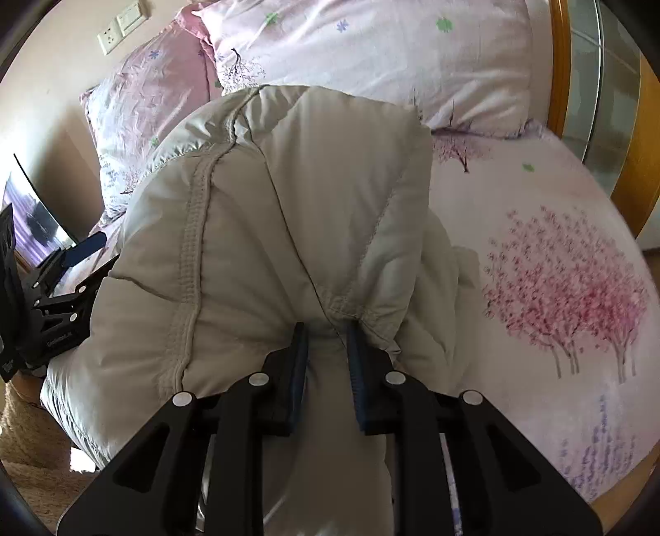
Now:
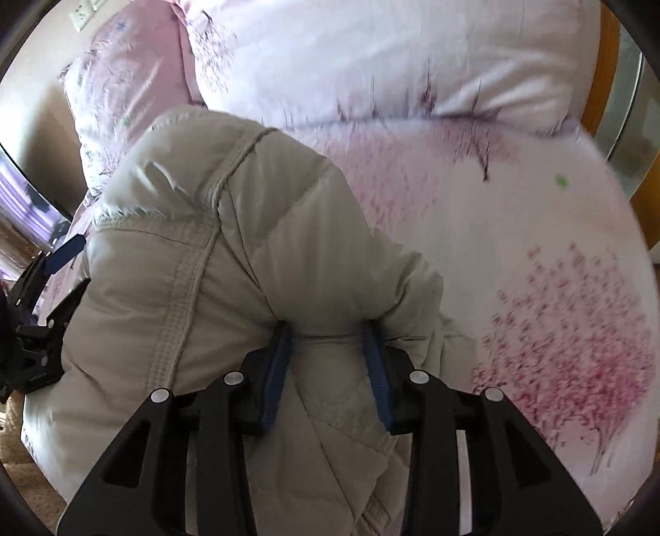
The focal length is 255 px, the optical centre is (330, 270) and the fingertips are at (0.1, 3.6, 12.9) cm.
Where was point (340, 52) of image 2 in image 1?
[349, 86]
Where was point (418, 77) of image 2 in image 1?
[407, 103]
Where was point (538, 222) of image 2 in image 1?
[512, 195]
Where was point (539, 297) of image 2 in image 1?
[522, 241]
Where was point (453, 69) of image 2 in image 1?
[432, 94]
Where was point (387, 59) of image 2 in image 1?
[383, 91]
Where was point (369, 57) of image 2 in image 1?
[370, 90]
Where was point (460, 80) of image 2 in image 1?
[439, 101]
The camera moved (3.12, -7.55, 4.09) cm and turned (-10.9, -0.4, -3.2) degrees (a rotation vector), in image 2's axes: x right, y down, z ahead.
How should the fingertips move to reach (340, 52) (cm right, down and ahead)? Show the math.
Same point in image 1: (349, 86)
Lens distortion: too large to triangulate
Depth ≈ 18.2 cm
Right of the camera ≈ 1.0 cm
Down from the camera ≈ -21.4 cm
From the fingertips = (right, down, depth) − fingertips = (1.0, -21.4, 18.2) − (0.1, 3.6, 12.9) = (0.9, -25.0, 5.3) cm
Is that point where the fingertips would close? no
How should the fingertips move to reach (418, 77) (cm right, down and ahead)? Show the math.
Same point in image 1: (407, 103)
Lens distortion: significant, but it mostly cancels in the depth
Corrected for the turn = (407, 103) rotated by (10.9, 0.4, 3.2) degrees = (434, 28)
Disparity in y = 28 − 77 = -49 px
Pixels from centre = 28 − 270 = -242 px
Depth = (focal length × move down − pixels from centre × move ahead) ÷ disparity = (255 × (-7.55) − (-242) × 4.09) ÷ (-49) = (-1925.25 − (-989.78)) ÷ (-49) = -935.47 ÷ (-49) = 19.1 cm
Right of the camera ≈ 8.9 cm
Down from the camera ≈ -19.5 cm
From the fingertips = (right, down, depth) − fingertips = (8.9, -19.5, 19.1) − (0.1, 3.6, 12.9) = (8.8, -23.1, 6.2) cm
Is that point where the fingertips would close? no
